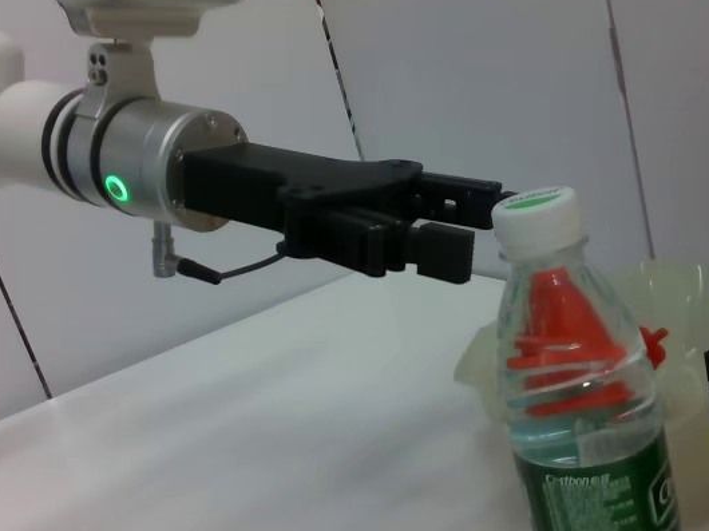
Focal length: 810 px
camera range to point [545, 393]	30.0 cm.
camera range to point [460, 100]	74.9 cm.
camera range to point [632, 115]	58.3 cm.
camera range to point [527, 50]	65.2 cm.
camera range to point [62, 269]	84.0 cm.
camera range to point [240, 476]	54.9 cm.
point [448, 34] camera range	72.9 cm.
